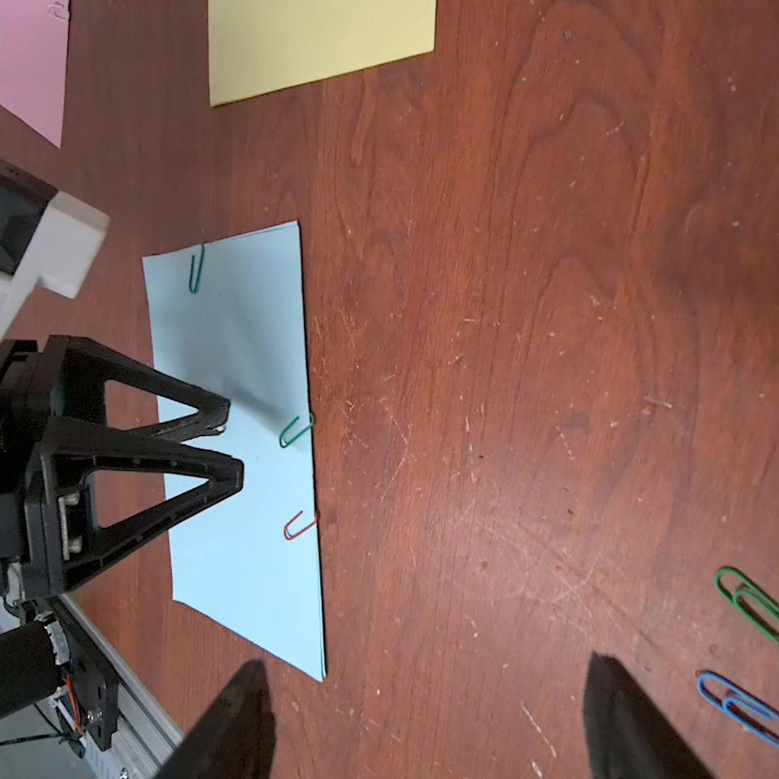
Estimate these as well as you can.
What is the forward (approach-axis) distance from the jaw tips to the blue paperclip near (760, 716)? approx. 3.6 cm
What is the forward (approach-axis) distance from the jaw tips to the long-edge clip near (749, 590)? approx. 5.0 cm
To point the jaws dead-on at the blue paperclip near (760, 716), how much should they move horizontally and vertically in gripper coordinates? right by 9.1 cm, down by 5.9 cm
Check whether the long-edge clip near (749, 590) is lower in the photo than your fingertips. no
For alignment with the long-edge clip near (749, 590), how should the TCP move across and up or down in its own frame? right by 8.7 cm, down by 2.9 cm
